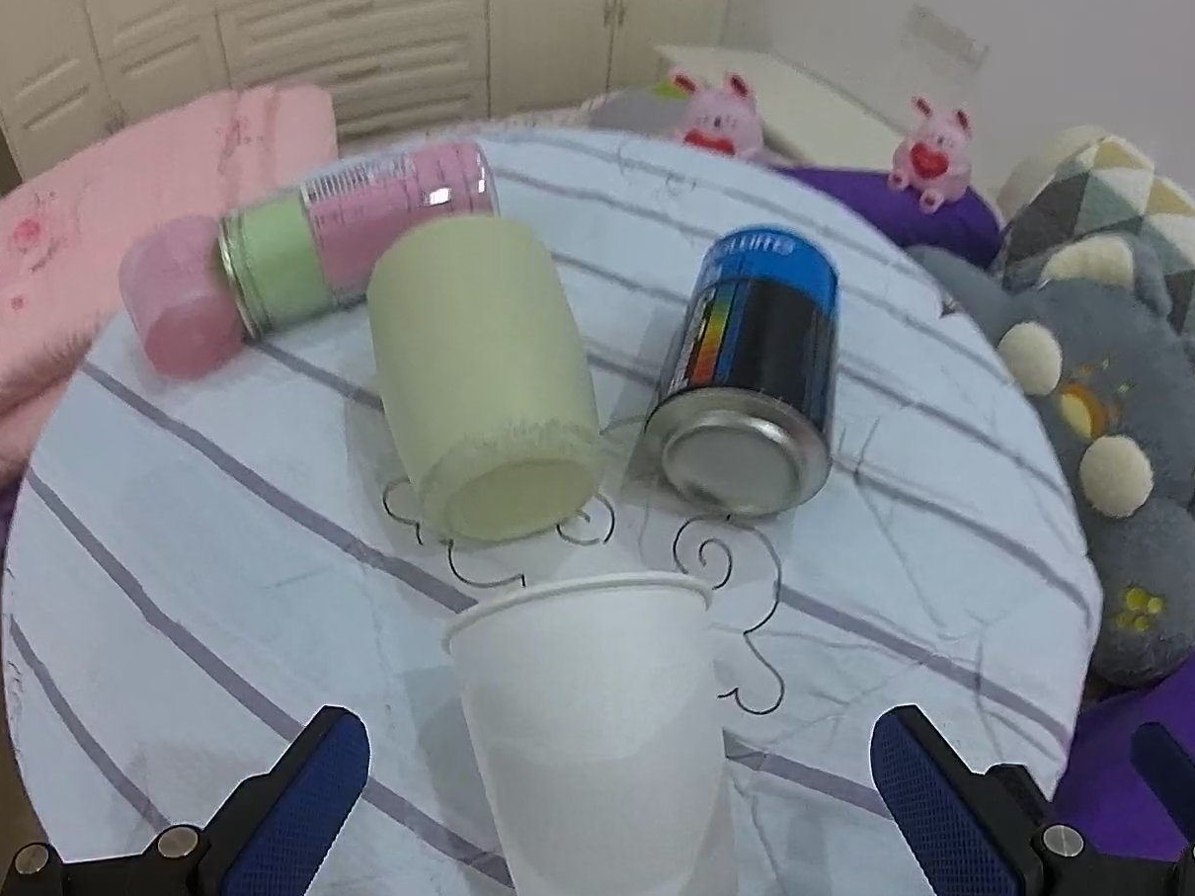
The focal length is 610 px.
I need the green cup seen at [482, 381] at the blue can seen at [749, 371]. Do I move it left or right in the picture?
right
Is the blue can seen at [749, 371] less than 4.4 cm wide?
No
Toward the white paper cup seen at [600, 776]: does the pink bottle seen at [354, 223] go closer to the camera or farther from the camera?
closer
